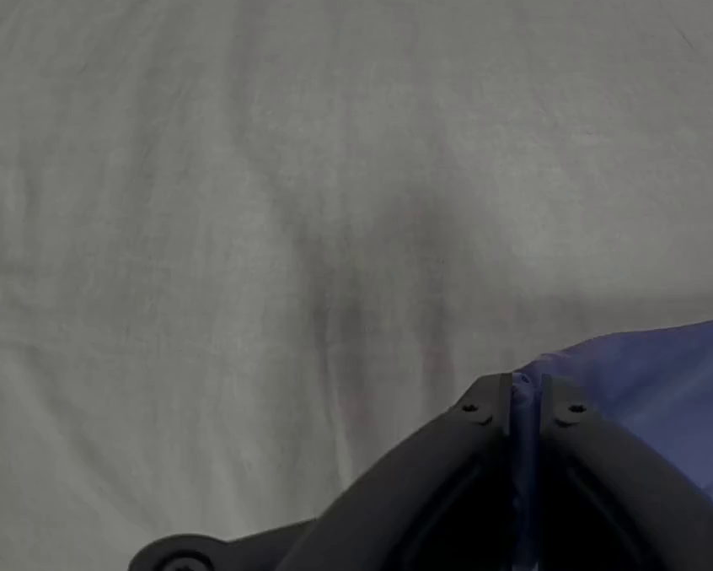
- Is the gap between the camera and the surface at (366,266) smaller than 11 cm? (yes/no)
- no
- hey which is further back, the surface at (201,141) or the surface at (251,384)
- the surface at (201,141)
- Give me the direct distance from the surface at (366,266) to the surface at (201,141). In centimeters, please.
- 15 cm
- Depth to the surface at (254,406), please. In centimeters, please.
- 24 cm
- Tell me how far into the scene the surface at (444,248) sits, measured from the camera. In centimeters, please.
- 25 cm
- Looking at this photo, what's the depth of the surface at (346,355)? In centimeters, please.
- 24 cm
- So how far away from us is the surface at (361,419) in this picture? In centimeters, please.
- 23 cm
